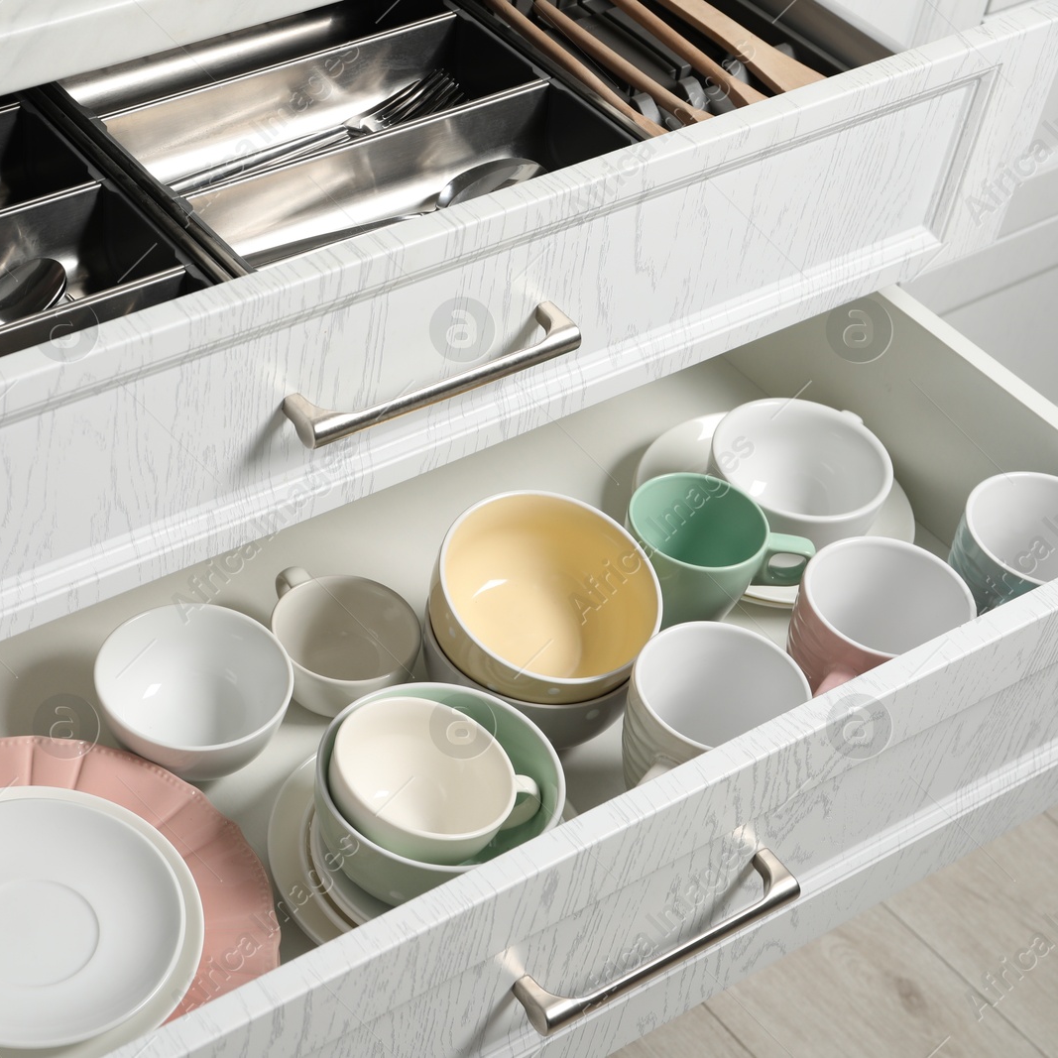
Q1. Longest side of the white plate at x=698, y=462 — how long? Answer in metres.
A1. 0.16

